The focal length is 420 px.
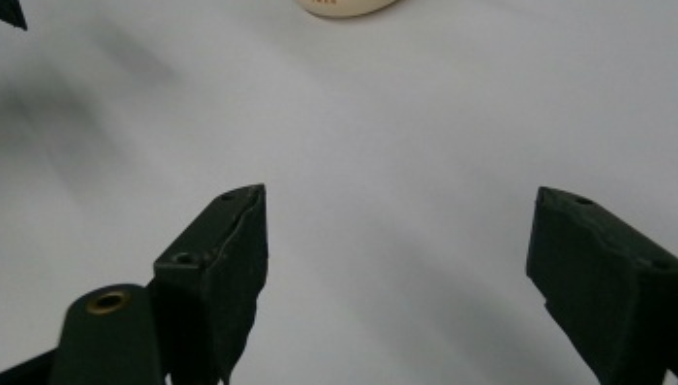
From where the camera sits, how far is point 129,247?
0.783ft

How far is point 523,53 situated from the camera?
8.93 inches

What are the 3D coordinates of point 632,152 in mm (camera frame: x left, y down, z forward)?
(-132, -18, 183)

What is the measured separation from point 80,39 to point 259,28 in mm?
173

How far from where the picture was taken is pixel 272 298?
200mm

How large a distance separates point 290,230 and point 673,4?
23.6cm

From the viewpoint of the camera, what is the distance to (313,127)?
24.3cm

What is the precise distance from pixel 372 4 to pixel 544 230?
216 millimetres

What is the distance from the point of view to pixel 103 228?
251 mm

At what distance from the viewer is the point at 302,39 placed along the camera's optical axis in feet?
0.931

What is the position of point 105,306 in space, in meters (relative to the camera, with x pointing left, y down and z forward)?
(0.037, 0.018, 0.070)

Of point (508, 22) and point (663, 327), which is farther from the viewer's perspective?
point (508, 22)

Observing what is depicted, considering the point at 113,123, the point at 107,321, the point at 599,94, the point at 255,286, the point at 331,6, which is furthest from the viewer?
the point at 113,123

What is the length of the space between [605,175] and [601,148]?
1.4 cm

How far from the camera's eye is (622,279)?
0.069m

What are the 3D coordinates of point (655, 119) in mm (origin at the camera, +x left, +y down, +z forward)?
(-147, -34, 187)

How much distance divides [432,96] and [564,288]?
0.531ft

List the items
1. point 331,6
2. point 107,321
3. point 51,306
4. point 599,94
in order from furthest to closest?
point 331,6
point 51,306
point 599,94
point 107,321

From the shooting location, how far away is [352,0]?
26.0cm

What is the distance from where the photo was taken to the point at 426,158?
212 mm

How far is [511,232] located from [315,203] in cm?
9.5

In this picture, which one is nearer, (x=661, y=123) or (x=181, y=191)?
(x=661, y=123)

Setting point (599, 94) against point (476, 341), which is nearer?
point (476, 341)
